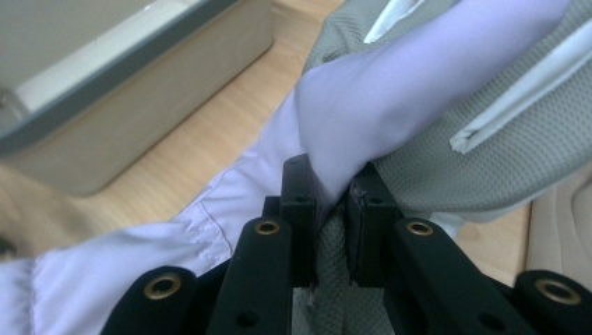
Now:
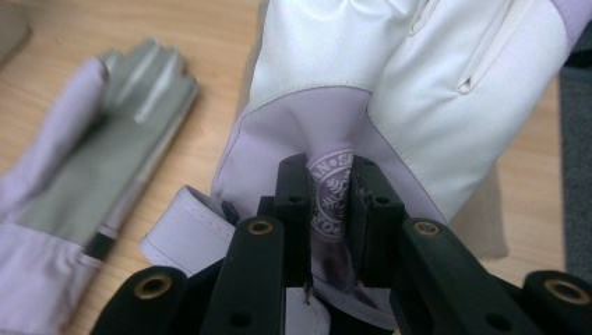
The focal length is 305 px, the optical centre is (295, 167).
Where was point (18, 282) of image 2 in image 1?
out of view
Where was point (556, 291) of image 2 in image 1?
on the gripper
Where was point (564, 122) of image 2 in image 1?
out of view
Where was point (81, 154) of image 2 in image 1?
hidden
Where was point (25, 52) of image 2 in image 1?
[266, 62]
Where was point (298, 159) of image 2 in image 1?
moved
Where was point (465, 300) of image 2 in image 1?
on the gripper
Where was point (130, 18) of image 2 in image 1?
hidden
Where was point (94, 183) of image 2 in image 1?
hidden
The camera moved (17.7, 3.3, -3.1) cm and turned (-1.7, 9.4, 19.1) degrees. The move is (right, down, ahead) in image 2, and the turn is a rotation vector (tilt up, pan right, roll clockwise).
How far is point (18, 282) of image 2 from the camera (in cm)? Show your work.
In image 1: out of view, so can't triangulate
Depth by eye ≈ 18.4 cm
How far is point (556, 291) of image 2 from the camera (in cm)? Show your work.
In image 1: it moves with the camera, so can't triangulate
Depth by eye ≈ 5.5 cm
